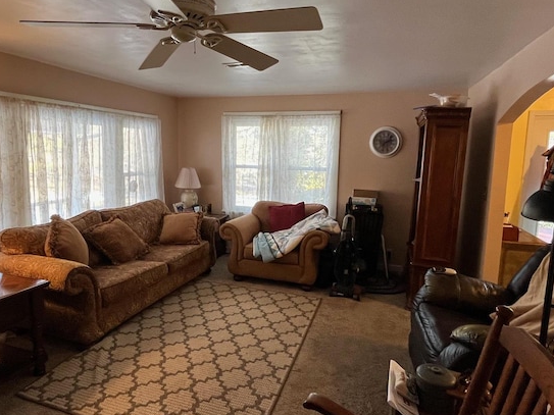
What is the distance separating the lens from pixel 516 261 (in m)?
3.34

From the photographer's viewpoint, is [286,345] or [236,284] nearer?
[286,345]

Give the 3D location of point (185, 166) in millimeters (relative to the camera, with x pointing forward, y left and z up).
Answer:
(5593, 1462, 651)

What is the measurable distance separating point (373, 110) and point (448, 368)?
3.54 metres

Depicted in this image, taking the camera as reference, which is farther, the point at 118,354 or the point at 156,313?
the point at 156,313

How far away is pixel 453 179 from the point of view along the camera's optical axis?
10.5 ft

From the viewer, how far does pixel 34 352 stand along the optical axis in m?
2.30

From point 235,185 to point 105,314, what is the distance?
2.89m

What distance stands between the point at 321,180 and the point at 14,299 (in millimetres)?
3642

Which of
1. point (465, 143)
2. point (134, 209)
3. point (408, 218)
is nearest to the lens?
point (465, 143)

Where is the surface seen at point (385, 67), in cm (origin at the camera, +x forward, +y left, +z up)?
(321, -99, 128)

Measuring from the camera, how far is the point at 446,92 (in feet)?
13.7

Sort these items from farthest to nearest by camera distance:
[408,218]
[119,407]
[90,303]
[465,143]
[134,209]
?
1. [408,218]
2. [134,209]
3. [465,143]
4. [90,303]
5. [119,407]

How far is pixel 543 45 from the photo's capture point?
2213mm

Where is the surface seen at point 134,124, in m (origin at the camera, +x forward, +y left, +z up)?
(4.51, 1.84, 1.07)

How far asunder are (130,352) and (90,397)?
0.50 metres

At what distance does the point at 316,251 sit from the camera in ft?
12.8

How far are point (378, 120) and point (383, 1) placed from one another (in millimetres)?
2884

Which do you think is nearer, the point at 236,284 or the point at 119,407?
the point at 119,407

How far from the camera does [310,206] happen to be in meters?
4.66

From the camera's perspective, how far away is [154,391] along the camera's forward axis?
2.21m

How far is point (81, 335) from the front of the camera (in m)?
2.59

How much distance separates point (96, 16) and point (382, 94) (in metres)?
3.44
